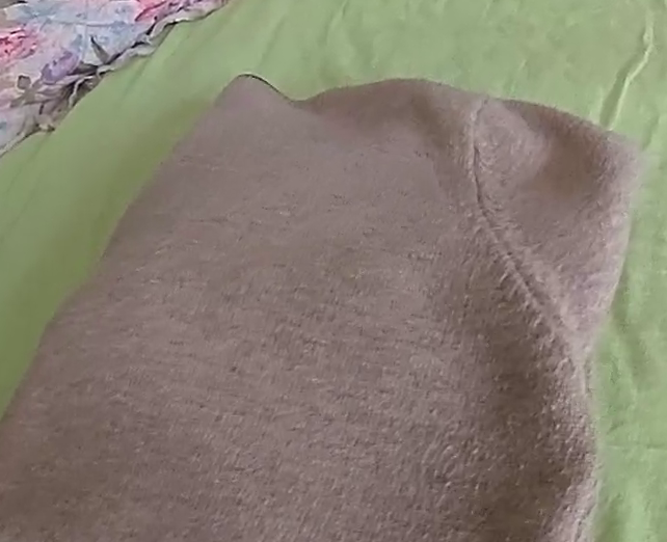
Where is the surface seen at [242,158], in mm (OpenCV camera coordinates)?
(-43, -54, 299)

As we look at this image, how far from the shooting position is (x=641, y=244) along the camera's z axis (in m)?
0.294

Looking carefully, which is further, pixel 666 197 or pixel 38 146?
pixel 38 146

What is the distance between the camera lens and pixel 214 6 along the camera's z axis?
61.3cm

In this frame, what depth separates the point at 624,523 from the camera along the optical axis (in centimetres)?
19.6

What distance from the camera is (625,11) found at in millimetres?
441

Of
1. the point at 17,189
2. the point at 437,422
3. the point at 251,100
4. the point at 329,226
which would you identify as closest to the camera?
the point at 437,422

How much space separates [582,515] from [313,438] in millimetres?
89

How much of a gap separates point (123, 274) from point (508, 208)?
158 mm

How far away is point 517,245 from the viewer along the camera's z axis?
228 mm

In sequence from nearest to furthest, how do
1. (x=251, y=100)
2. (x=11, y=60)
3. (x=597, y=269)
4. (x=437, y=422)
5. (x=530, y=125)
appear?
(x=437, y=422) → (x=597, y=269) → (x=530, y=125) → (x=251, y=100) → (x=11, y=60)

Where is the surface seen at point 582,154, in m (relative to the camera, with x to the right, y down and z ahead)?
(0.112, -0.057, 0.275)

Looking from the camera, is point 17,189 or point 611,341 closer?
point 611,341

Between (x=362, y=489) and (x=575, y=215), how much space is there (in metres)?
0.134

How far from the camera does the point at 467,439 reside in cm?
19.0

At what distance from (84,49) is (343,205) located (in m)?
0.436

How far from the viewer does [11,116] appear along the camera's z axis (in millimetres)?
546

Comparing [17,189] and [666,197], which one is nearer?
[666,197]

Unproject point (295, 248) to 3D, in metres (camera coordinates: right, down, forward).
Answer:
(-0.015, -0.009, 0.246)

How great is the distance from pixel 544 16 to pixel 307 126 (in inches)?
9.70

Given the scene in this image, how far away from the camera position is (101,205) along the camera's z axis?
0.419 metres

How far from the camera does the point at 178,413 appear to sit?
0.697 feet

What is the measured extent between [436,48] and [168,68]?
9.45 inches
